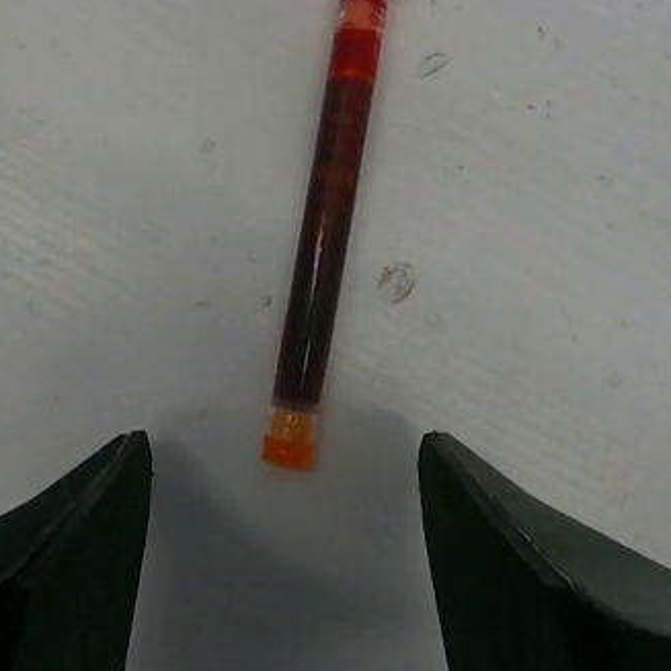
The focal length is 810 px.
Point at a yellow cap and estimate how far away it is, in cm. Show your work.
Pixel: (288, 444)
Edges: (289, 409), (289, 468)
Apparent size = 468 - 409 = 59 px
Real size ≈ 1.1 cm
Distance from the camera = focal length × real size / apparent size = 810 × 1.1 / 59 = 15.1 cm
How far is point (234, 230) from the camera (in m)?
0.159
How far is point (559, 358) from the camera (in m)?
0.160
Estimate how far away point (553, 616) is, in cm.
7.2
